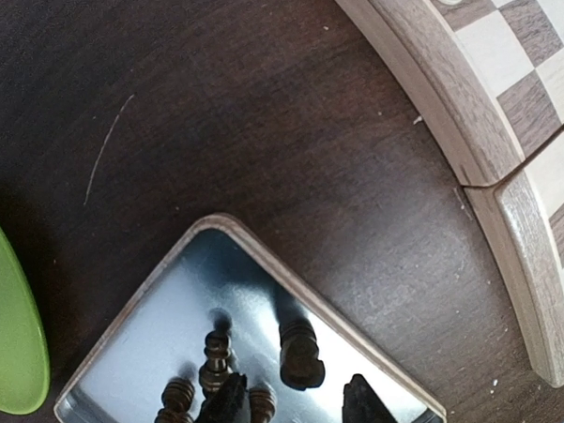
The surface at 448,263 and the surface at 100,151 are 17 cm apart.
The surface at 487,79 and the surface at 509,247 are 7 cm apart.
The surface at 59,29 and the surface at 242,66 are 10 cm apart.
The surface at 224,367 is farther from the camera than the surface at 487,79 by 3 cm.
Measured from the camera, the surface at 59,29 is 12 cm away.
